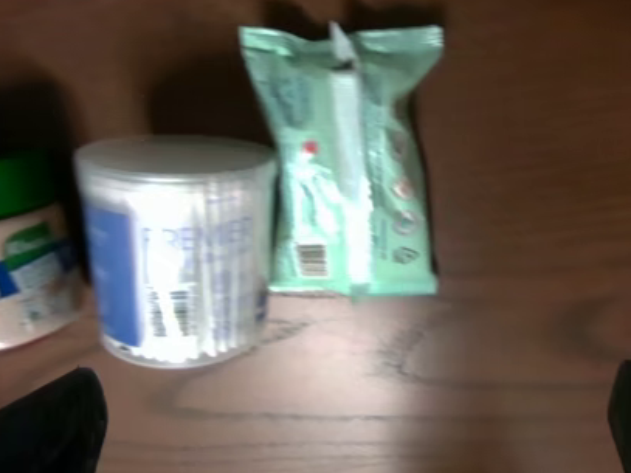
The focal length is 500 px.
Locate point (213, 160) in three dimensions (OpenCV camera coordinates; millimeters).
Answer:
(-41, -31, 205)

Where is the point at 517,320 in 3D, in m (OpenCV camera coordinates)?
(0.107, 0.044, 0.262)

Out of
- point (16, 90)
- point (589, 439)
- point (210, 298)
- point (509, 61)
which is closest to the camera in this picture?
point (210, 298)

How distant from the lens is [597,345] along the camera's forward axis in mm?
260

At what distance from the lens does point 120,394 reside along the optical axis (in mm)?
310

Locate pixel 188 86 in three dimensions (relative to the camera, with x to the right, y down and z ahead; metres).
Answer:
(-0.061, -0.073, 0.246)

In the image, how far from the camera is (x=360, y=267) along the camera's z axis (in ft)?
0.790

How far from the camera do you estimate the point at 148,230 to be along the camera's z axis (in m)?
0.188

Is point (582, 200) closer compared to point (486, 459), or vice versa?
point (582, 200)

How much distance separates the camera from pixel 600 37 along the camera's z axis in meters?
0.214

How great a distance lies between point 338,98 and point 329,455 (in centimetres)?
21.3

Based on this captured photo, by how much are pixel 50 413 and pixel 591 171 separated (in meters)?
0.238

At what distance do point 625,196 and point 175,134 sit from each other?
8.78 inches

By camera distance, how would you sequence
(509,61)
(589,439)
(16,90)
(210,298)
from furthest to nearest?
(589,439), (16,90), (509,61), (210,298)

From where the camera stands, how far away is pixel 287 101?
0.210 m

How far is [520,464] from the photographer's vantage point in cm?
29.0

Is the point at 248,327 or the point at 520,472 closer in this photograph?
the point at 248,327

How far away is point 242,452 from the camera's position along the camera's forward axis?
0.313m

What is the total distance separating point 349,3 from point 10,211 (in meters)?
0.175

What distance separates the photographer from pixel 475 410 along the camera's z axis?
282 mm

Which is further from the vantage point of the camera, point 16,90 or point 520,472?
point 520,472

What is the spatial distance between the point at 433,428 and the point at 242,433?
0.373ft

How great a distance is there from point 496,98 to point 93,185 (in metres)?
0.177
